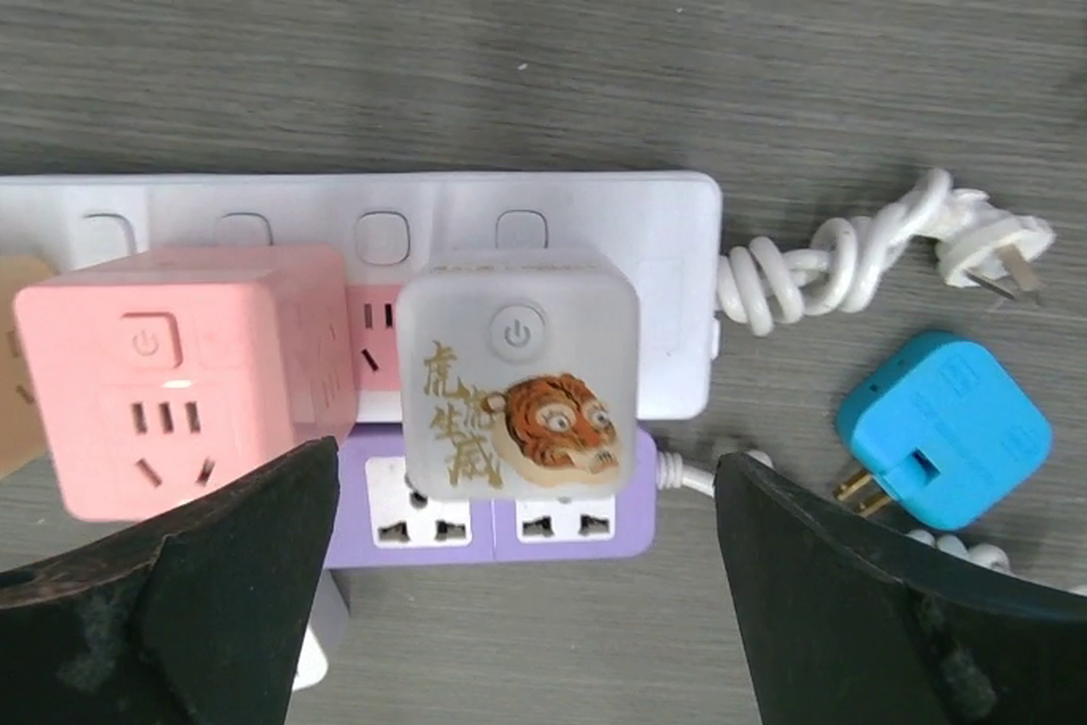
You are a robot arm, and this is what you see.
**Question:** Seen from the wrist camera, is moving the white plastic power strip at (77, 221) toward the teal plug at (943, 428) a move to the right or to the left?
**Answer:** right

**Question:** Judging by depth from the camera, is the teal plug at (943, 428) closer or farther than the pink plug at (185, 341)?
**Answer:** farther

**Question:** In the wrist camera image, does the pink plug at (185, 341) need to be moved right or left to be at the teal plug at (943, 428)?
**Answer:** right

**Question:** I need to know whether the teal plug at (943, 428) is narrow enough for fingers that open to 3.9 centimetres. Is it? Answer yes or no.
**Answer:** no

**Question:** With respect to the image's vertical axis, is the white plastic power strip displaced down or up from the teal plug at (943, 428)?
**Answer:** up

